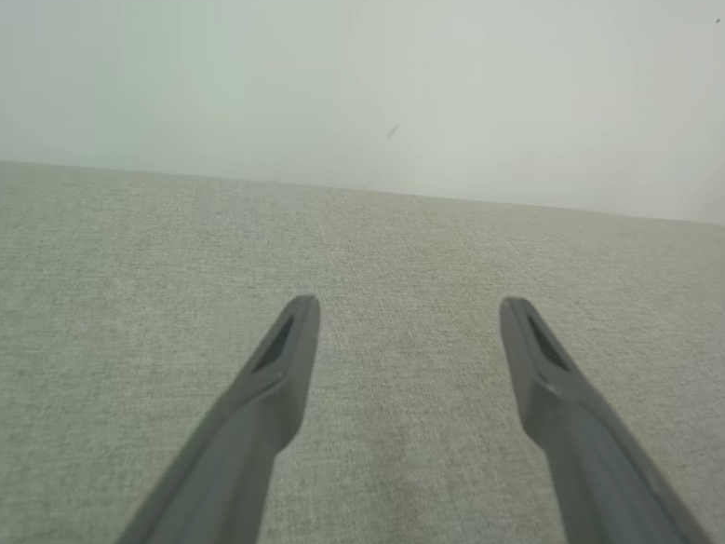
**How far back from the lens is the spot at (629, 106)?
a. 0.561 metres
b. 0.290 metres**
a.

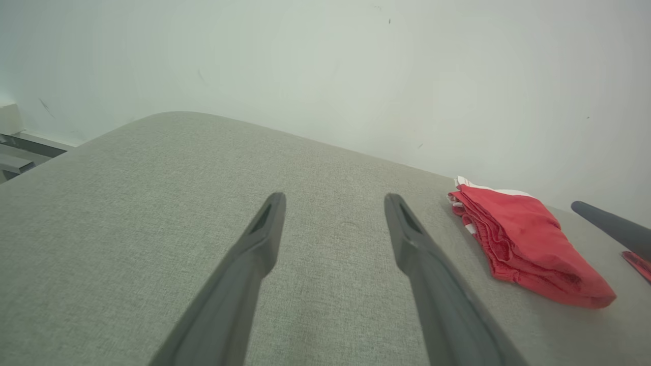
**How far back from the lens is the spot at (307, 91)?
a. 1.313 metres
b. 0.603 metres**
b.

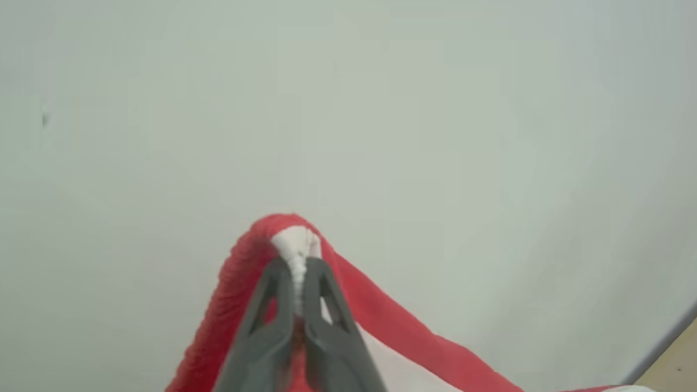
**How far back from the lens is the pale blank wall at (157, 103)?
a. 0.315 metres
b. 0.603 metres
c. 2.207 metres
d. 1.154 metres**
a.

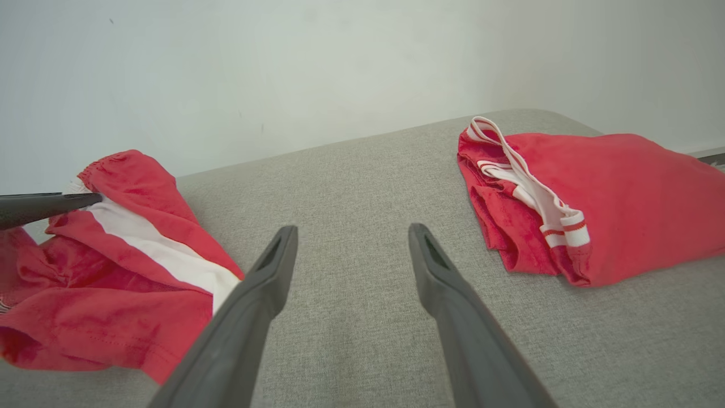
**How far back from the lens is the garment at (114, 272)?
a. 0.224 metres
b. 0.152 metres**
a.

